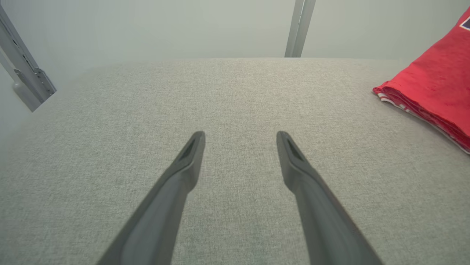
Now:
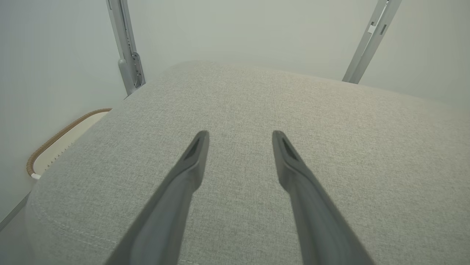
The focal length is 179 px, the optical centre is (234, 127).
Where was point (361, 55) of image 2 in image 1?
[298, 22]
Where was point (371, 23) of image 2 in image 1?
out of view
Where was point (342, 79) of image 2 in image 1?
[284, 54]
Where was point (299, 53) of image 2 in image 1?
[234, 32]
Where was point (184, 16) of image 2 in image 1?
[84, 11]
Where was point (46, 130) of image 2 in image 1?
out of view
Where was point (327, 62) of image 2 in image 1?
[265, 36]
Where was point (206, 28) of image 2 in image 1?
[117, 20]
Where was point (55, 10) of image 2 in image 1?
out of view
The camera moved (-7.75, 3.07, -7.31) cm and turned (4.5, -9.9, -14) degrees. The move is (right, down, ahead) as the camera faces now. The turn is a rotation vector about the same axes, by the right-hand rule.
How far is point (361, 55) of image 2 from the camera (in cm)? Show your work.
Same point in image 1: (298, 22)
Lens distortion: small
Corrected for the turn = (298, 22) rotated by (-4.5, 9.9, 14) degrees = (356, 54)
Disparity in x = 356 - 361 = -5 px, too small to triangulate
Estimated depth ≈ 69.5 cm
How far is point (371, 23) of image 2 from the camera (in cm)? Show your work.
Same point in image 1: out of view, so can't triangulate
Estimated depth ≈ 62.7 cm
